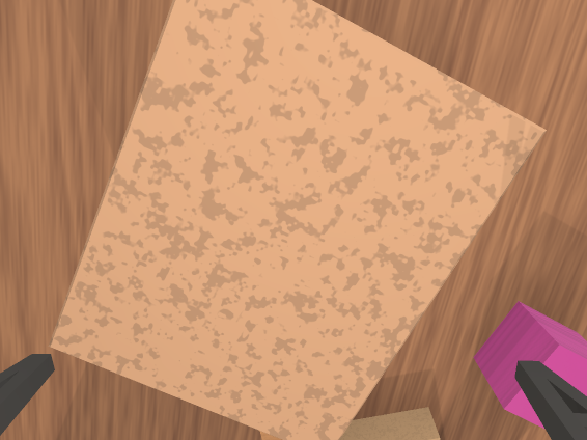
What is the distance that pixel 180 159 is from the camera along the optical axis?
0.108 meters

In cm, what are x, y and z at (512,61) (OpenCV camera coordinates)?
(8.7, -6.2, 17.4)

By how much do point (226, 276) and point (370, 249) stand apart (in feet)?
0.127

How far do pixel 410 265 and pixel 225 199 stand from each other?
0.167 ft

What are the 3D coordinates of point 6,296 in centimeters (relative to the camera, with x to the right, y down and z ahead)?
(-13.7, 3.7, 21.3)

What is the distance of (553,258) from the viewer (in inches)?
7.86

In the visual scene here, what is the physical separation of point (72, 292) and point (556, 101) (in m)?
0.189

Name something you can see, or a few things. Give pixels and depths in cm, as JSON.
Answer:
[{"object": "box", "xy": [282, 210], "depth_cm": 11.2}, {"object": "block", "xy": [553, 351], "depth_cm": 17.4}]

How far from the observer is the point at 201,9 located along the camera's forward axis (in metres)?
0.098

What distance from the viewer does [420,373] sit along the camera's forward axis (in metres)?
0.221

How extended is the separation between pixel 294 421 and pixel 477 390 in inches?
5.25

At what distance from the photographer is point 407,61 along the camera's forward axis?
3.94 inches

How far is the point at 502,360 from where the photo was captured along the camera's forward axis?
0.647ft

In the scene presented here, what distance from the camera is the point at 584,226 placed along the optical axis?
0.195 m

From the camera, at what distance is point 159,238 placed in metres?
0.115

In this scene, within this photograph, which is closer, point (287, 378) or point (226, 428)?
point (287, 378)

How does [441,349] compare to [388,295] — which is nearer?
[388,295]

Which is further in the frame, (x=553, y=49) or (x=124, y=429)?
(x=124, y=429)
